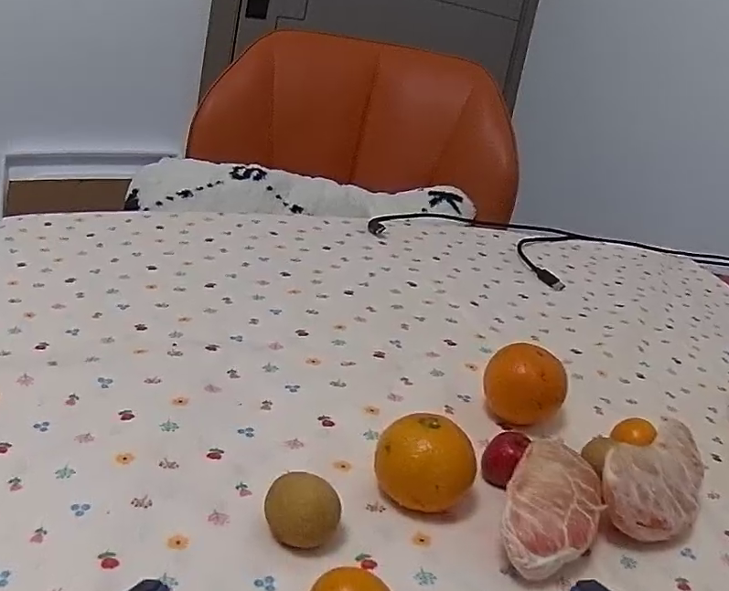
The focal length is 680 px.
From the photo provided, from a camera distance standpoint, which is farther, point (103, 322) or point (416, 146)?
point (416, 146)

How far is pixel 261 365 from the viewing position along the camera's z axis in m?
0.342

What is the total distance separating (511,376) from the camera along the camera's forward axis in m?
0.317

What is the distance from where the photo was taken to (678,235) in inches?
53.12

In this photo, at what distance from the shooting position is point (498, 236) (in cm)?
65.4

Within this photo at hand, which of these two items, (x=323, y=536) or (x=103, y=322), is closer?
(x=323, y=536)

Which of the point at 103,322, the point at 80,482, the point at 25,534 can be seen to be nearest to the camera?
the point at 25,534

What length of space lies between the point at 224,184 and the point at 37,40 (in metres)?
0.979

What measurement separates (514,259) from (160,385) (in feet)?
1.215

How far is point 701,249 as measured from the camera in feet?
4.209

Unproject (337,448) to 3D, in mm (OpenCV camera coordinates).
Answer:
(-12, 65, 286)

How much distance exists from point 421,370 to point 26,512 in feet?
0.716

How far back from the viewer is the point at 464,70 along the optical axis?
1.015 metres

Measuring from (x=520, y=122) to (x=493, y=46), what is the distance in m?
0.241

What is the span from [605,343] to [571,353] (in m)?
0.036

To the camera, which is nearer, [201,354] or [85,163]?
[201,354]

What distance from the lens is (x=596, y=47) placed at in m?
1.603

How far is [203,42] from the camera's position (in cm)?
162.4

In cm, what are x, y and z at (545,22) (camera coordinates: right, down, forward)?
(50.3, -80.2, 179.7)

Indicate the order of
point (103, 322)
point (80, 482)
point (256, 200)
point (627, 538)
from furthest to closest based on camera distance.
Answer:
point (256, 200) → point (103, 322) → point (627, 538) → point (80, 482)

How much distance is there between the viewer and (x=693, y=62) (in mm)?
1300

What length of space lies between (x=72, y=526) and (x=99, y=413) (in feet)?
0.237

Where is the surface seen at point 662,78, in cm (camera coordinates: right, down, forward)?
(66.1, -52.1, 139.2)
